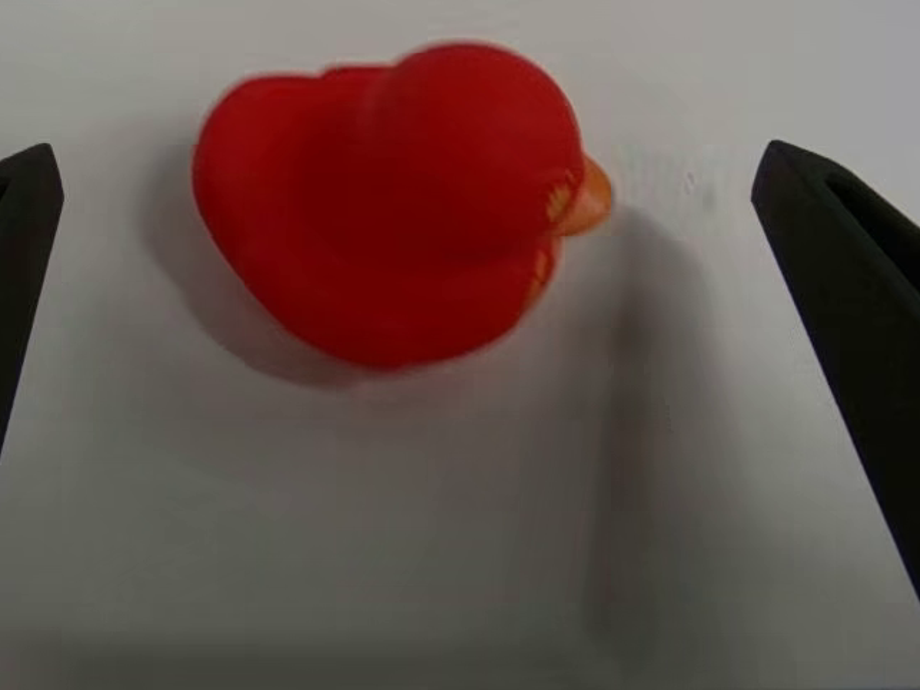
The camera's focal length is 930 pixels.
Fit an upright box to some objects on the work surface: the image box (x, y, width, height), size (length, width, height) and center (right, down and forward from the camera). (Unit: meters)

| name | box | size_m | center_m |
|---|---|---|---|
| red rubber duck | [192, 43, 419, 328] | [0.052, 0.033, 0.040] | [-0.012, -0.017, 0.120] |

